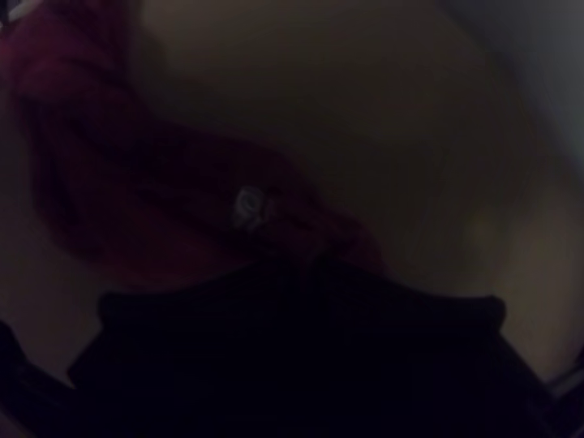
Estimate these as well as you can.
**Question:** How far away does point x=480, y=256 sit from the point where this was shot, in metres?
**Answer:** 0.174 m

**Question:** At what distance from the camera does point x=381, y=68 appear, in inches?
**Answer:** 8.0 in

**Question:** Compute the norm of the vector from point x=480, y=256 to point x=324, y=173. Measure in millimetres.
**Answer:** 135 mm

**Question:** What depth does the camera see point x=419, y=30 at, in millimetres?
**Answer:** 227 mm

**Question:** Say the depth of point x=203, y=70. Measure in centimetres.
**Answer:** 18.6 cm

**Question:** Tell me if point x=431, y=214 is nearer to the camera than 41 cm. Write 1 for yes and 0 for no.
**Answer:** 1

